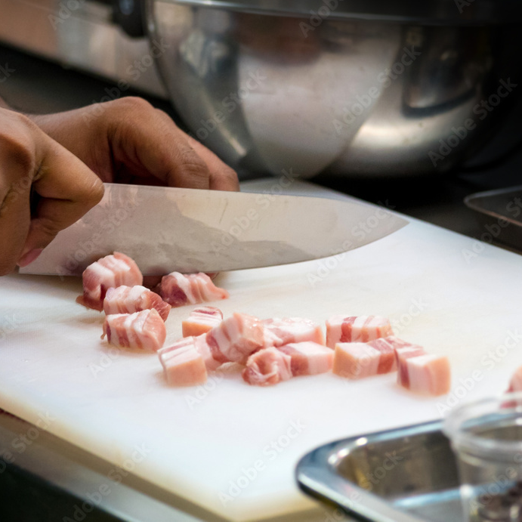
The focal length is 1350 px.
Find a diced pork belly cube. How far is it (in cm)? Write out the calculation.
Position in the image: (189, 289)
Edge pixels: (159, 287), (229, 294)
Size in pixels = √((229 - 159)² + (294 - 287)²) = 70 px
True size ≈ 3.7 cm
Distance = focal length · true size / size in pixels = 1350 · 3.7 / 70 = 71.4 cm
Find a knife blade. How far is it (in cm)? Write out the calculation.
Position in the image: (213, 229)
Edge pixels: (20, 271), (406, 223)
Size in pixels = √((406 - 20)² + (271 - 223)²) = 389 px
True size ≈ 21.2 cm
Distance = focal length · true size / size in pixels = 1350 · 21.2 / 389 = 73.6 cm
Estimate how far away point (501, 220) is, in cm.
78.6
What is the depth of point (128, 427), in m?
0.60
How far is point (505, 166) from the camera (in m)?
0.94
